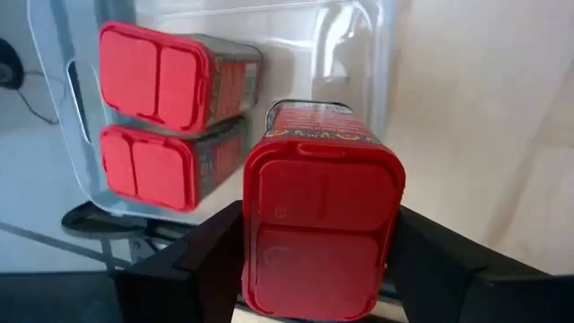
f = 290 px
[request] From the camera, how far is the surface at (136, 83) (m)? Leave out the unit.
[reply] 0.155
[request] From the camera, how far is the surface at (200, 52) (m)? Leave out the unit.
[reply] 0.144
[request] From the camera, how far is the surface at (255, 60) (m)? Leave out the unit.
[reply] 0.201
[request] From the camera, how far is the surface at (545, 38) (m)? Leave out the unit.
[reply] 0.165
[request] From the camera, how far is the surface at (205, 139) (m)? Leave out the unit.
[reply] 0.175
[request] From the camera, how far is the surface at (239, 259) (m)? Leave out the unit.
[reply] 0.081
